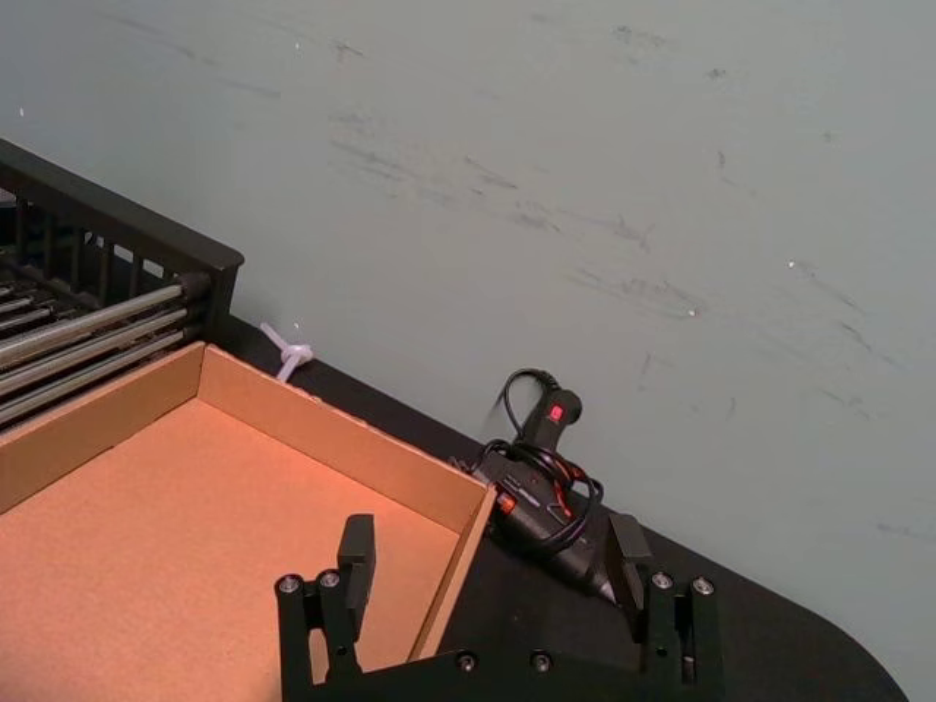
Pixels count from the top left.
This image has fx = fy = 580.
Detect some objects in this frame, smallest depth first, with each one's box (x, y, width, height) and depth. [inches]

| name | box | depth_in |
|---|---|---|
| cardboard box | [0, 344, 493, 358] | 10.8 |
| black heat gun | [471, 369, 145, 234] | 13.2 |
| black roller rack | [0, 139, 244, 290] | 15.9 |
| white plastic clip | [260, 322, 53, 61] | 16.2 |

